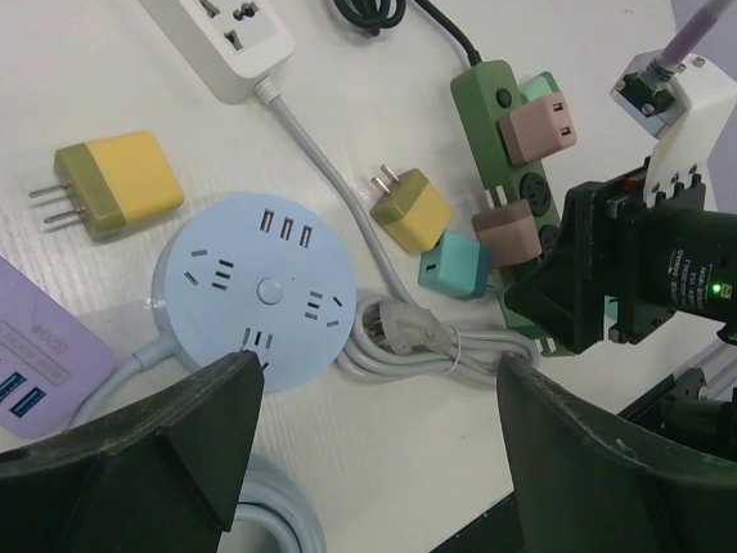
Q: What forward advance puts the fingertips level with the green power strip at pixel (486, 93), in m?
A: The along-axis distance from the fingertips to the green power strip at pixel (486, 93) works out to 0.291 metres.
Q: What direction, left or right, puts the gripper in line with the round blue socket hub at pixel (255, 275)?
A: Horizontally, the round blue socket hub at pixel (255, 275) is offset from the gripper to the left.
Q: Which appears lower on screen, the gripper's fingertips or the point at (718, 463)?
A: The point at (718, 463) is lower in the image.
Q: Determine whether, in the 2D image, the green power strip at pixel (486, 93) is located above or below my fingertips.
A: In the 2D image, the green power strip at pixel (486, 93) is above the fingertips.
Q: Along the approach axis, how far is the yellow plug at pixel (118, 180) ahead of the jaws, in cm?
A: The remaining forward travel before the fingers are even with the yellow plug at pixel (118, 180) is 11.0 centimetres.
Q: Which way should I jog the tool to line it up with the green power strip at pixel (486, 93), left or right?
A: In this image, the green power strip at pixel (486, 93) sits on the gripper's right.
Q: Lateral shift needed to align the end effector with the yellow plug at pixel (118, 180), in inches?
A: Measured left/right from the fingertips, the yellow plug at pixel (118, 180) sits 5.0 inches left.
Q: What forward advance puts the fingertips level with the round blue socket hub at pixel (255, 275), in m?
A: Along where the gripper points, the separation between its tips and the round blue socket hub at pixel (255, 275) is 0.098 metres.
